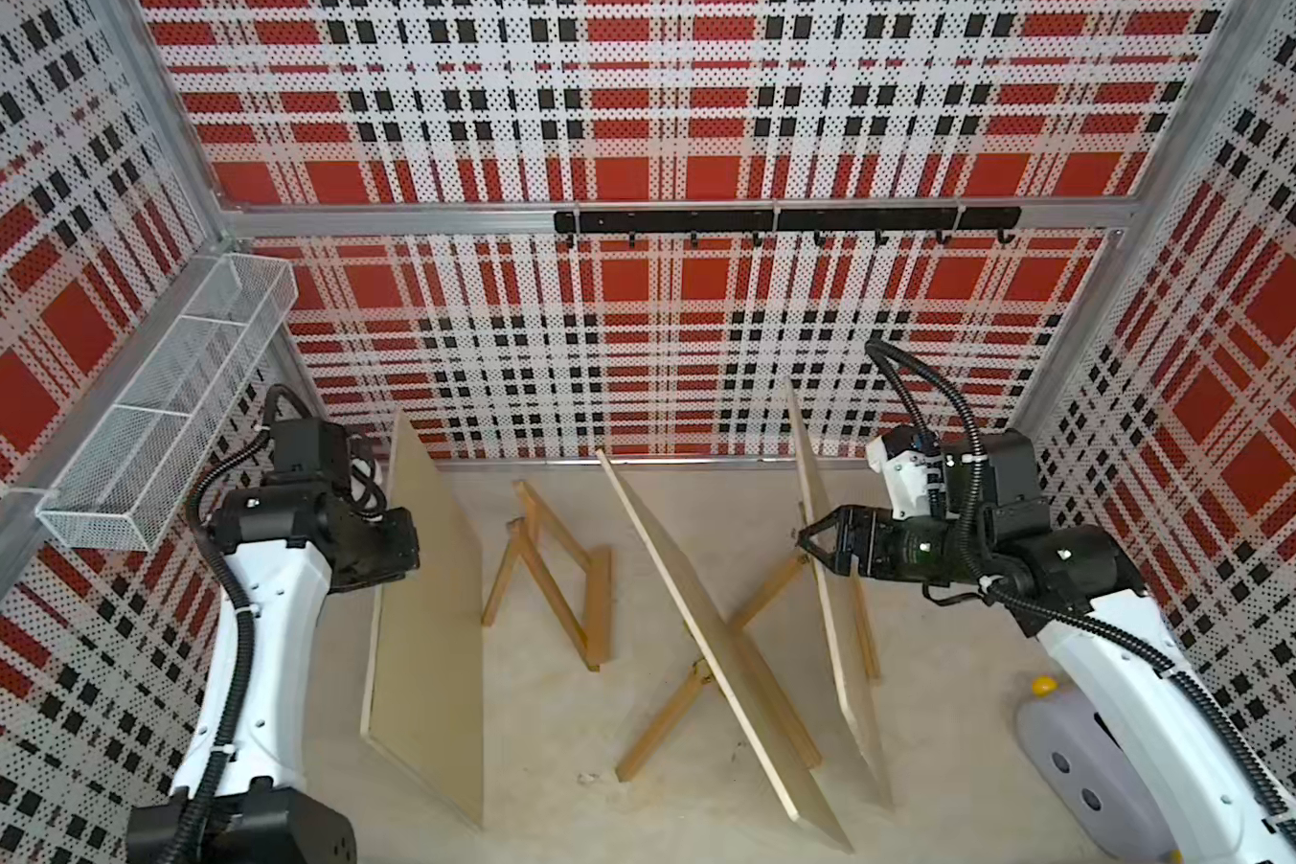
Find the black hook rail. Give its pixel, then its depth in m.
(949, 221), 0.909 m
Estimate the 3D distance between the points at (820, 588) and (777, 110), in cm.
57.4
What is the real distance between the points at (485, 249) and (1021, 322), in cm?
80.3
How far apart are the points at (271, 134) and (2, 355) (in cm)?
41.1
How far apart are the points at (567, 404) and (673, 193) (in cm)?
40.1
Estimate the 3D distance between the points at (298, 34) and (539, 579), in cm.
66.0
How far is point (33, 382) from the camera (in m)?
0.655
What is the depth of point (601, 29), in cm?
76.4
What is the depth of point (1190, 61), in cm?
79.5
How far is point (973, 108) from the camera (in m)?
0.830
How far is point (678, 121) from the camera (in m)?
0.835
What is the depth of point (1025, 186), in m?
0.901
